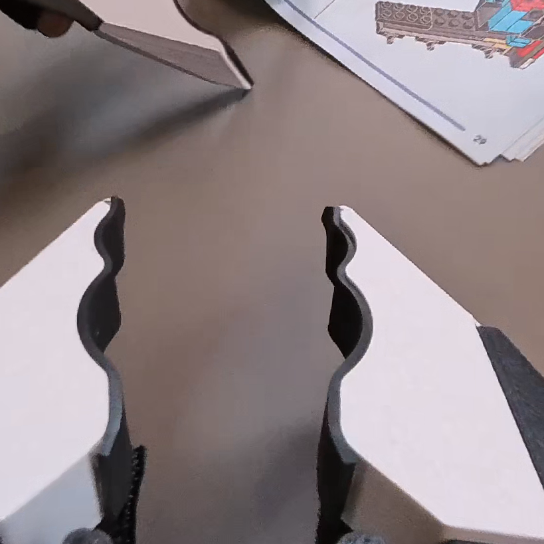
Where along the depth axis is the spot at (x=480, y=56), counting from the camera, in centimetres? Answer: 18.4 centimetres
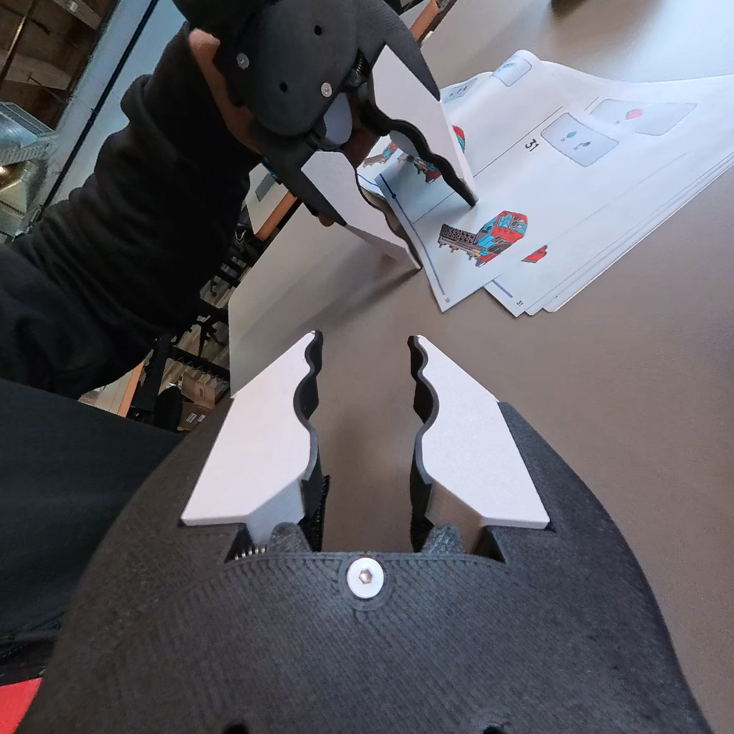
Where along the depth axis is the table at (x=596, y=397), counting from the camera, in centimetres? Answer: 12.5 centimetres
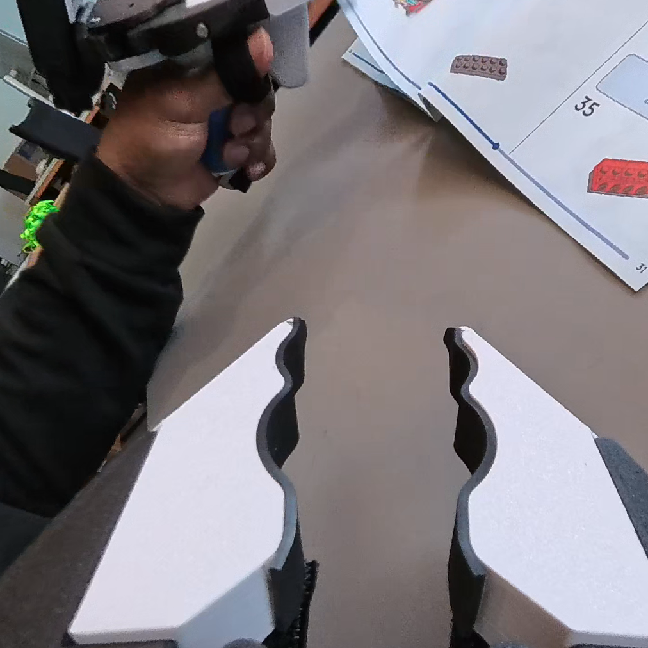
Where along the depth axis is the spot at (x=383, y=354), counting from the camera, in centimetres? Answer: 22.9 centimetres
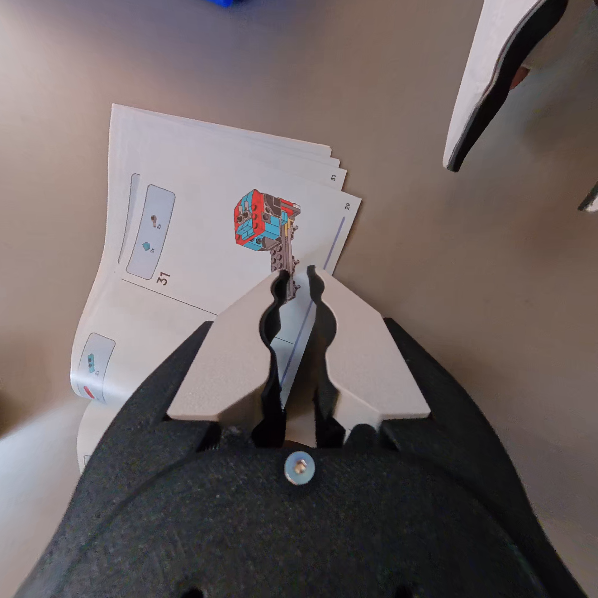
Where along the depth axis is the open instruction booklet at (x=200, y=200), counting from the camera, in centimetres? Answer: 15.0 centimetres
